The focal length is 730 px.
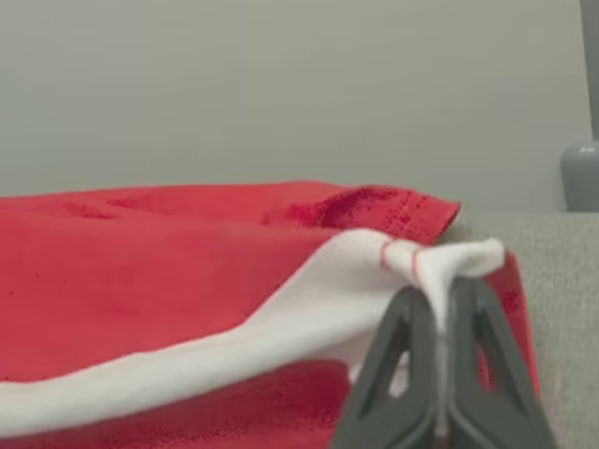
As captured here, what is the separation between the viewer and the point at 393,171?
58.8 cm

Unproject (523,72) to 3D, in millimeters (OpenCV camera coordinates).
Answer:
(157, -108, 497)

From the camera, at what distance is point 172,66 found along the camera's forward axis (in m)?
0.616

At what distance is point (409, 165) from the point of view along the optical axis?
0.580 metres

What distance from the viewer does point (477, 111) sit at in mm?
528

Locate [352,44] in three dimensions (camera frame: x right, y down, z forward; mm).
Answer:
(39, -133, 539)

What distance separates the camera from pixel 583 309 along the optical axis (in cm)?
22.0

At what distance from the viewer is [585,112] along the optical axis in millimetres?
496

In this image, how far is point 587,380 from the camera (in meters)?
0.192

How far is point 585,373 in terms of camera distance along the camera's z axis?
0.639 feet

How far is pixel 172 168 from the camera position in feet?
2.229

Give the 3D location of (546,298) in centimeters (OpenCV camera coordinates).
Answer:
(8.1, 2.4, 23.0)
